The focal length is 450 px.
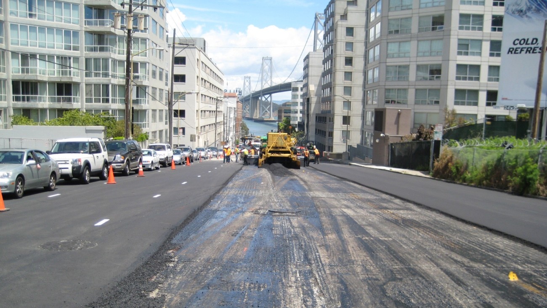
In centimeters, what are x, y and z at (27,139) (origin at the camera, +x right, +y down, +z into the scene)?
(-1592, -95, 2938)

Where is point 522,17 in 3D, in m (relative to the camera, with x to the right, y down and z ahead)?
(15.16, -8.30, 27.64)

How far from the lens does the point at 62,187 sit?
17.4 m

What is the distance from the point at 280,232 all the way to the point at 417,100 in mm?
42661

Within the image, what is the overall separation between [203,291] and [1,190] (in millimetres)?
9637

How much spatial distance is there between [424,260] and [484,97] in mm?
44503

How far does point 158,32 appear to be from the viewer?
5922 centimetres

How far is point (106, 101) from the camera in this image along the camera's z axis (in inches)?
1953

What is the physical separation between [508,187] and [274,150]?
61.0ft

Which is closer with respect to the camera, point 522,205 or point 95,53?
point 522,205

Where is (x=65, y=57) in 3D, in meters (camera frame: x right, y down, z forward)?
(-21.52, -10.01, 46.94)

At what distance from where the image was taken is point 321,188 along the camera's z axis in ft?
58.8

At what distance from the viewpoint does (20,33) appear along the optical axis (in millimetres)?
44406

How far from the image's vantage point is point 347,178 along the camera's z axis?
76.4ft

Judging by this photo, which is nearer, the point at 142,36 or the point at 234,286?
the point at 234,286

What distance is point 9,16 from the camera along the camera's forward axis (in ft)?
142

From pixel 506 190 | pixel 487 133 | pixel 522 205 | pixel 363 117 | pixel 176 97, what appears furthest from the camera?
pixel 176 97

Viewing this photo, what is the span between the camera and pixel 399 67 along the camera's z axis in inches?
1937

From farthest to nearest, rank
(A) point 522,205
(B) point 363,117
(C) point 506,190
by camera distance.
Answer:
(B) point 363,117, (C) point 506,190, (A) point 522,205

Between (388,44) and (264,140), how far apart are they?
18.9m

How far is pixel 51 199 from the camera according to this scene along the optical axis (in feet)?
45.9

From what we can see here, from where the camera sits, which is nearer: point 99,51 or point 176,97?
point 99,51

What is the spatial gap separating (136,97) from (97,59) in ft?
21.7
